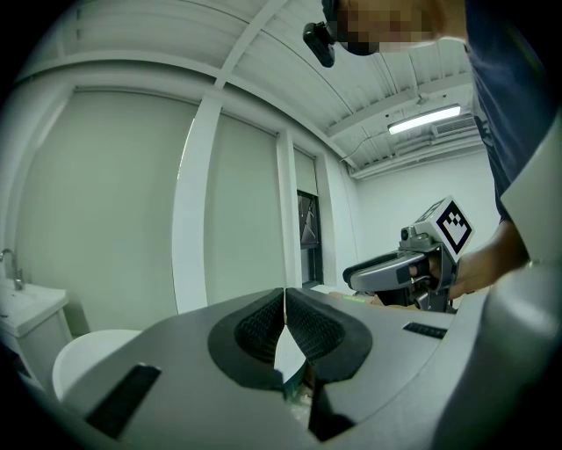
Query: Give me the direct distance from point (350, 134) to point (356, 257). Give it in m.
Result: About 2.24 m.
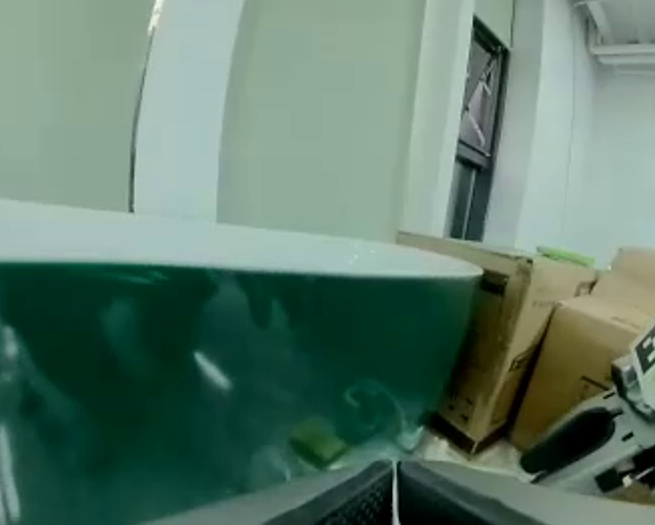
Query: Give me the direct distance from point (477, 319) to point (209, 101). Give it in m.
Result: About 0.86 m.
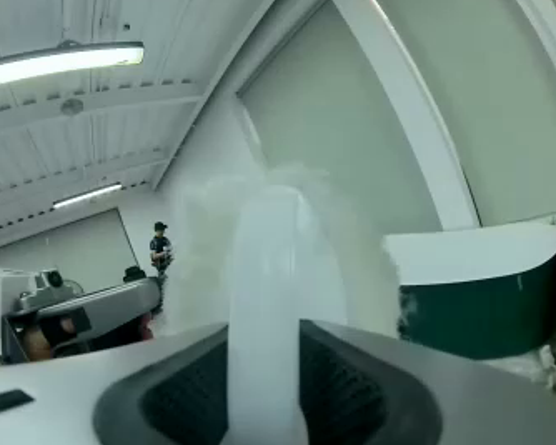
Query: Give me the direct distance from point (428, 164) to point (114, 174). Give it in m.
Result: About 4.14 m.
